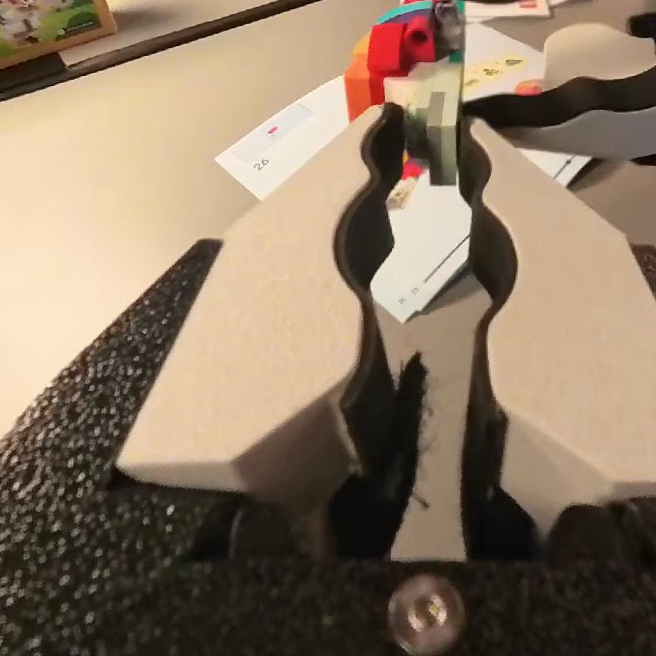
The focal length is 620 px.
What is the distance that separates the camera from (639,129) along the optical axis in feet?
0.52

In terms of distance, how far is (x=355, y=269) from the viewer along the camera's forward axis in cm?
9.8

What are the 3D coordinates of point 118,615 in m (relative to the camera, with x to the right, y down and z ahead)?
(-0.016, 0.022, 0.059)

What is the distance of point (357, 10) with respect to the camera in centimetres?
48.7

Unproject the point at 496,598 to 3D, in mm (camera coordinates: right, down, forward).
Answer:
(15, 21, 55)

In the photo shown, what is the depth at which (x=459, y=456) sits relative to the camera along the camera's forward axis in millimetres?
267

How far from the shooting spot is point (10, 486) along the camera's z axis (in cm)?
7.3

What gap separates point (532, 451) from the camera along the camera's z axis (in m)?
0.07

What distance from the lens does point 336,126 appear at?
0.38 m

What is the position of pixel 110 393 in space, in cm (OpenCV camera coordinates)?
(-2.4, 0.6, 8.0)

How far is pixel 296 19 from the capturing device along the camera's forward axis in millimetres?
485

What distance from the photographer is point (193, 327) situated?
0.09m
